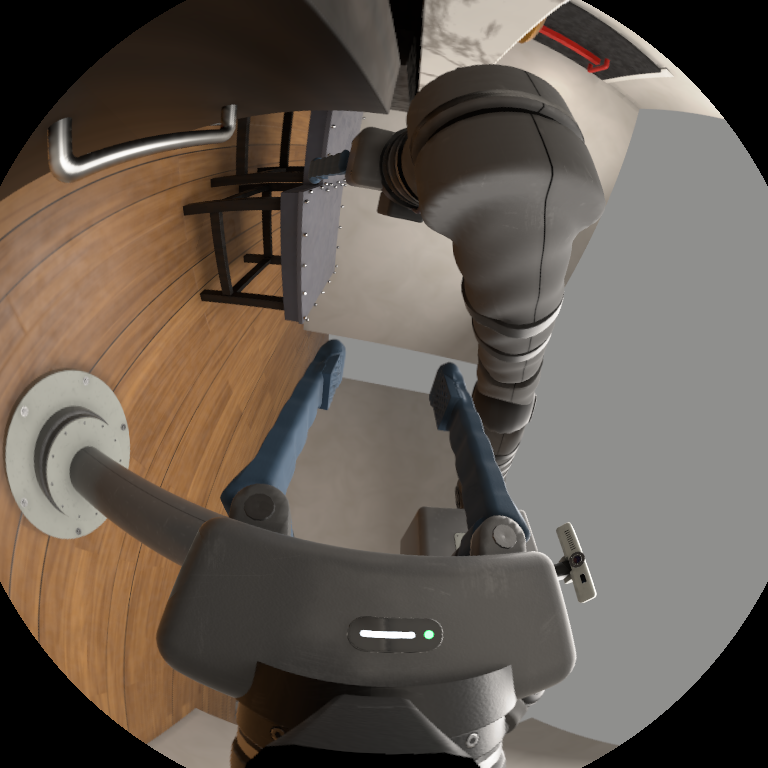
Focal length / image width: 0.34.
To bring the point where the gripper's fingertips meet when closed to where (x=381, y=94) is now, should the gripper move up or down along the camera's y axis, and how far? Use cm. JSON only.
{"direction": "up", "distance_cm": 24.9}

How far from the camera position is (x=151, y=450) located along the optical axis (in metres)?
0.782

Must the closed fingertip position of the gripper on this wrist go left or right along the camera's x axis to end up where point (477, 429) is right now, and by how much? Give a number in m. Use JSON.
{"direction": "right", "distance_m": 0.043}

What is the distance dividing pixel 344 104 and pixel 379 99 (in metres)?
0.058

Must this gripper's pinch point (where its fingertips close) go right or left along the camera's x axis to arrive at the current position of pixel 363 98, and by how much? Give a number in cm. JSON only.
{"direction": "left", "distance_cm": 2.2}

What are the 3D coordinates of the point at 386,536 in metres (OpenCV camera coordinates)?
(0.029, 1.777, 2.678)

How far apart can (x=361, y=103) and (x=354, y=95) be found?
4.0cm

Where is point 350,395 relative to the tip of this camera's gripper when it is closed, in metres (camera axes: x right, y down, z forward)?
(-0.510, 0.181, 3.738)

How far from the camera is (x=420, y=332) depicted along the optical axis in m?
2.880

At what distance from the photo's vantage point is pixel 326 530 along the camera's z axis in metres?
2.607

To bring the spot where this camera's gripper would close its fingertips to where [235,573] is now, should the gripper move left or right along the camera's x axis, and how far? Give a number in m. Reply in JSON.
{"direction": "left", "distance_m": 0.034}

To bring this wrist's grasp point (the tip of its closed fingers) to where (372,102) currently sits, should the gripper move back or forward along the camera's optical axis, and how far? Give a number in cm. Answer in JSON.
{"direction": "back", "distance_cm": 3.5}

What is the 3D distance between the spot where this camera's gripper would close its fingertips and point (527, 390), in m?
0.186

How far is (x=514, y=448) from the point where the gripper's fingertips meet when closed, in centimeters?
32.4

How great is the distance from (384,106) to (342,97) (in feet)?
0.169

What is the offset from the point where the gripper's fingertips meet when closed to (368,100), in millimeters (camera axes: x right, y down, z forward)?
(-18, -253, -41)

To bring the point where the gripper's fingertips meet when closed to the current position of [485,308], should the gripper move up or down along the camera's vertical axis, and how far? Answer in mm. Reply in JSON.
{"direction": "up", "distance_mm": 40}

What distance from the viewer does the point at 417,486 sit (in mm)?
3157

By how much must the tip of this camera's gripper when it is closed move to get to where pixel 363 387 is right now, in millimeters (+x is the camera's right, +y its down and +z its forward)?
(-324, 62, 3881)

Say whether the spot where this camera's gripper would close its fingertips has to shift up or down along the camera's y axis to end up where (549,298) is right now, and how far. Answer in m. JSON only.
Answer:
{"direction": "up", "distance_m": 0.042}
